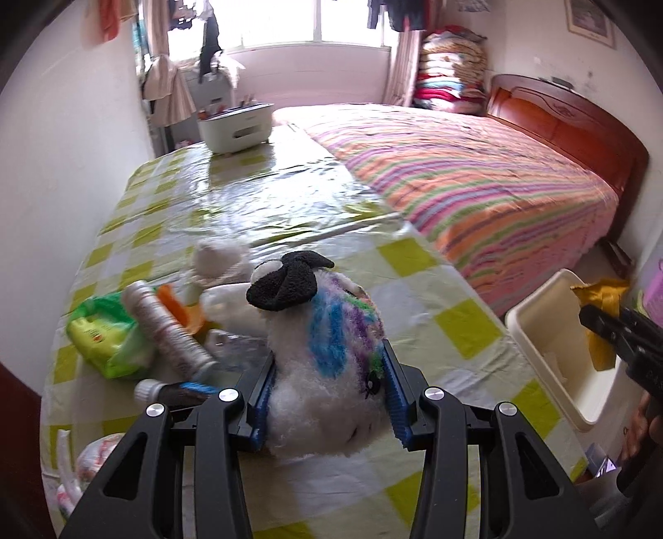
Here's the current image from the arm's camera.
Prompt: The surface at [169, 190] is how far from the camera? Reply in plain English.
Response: I'd say 18.0 inches.

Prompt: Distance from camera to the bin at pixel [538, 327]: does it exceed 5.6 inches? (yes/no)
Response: yes

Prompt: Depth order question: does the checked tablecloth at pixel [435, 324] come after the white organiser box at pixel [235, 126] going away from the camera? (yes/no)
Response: no

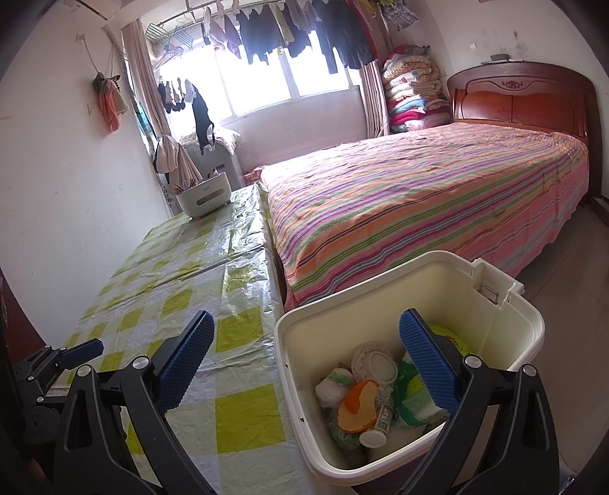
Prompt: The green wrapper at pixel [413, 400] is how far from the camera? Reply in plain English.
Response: I'd say 7.1 inches.

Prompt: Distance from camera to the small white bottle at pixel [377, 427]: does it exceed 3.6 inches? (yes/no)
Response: yes

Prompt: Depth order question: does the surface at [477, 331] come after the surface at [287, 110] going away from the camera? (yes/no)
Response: no

